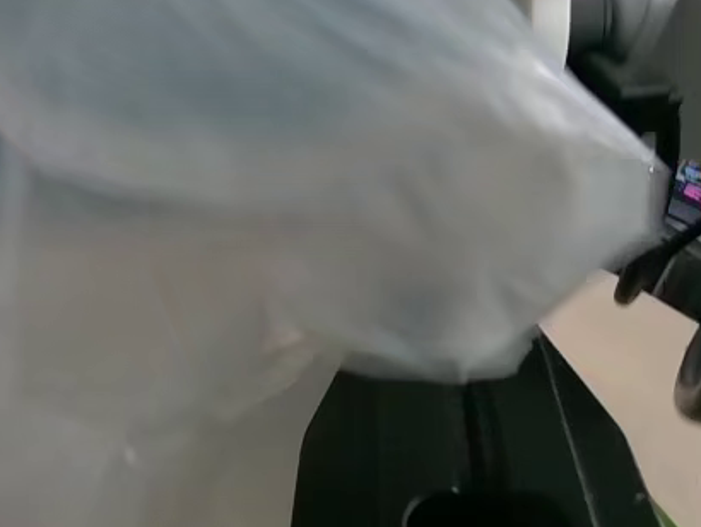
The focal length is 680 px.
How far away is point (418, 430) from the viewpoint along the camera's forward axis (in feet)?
0.208

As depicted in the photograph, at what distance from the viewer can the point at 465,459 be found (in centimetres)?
6.0

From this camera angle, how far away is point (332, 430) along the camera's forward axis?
6.5 centimetres

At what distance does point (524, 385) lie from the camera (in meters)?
0.067

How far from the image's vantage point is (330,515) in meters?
0.058

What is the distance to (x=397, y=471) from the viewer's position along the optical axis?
0.060m

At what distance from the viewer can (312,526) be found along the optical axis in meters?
0.058

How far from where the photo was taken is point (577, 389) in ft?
0.223

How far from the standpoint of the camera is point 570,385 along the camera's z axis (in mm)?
68
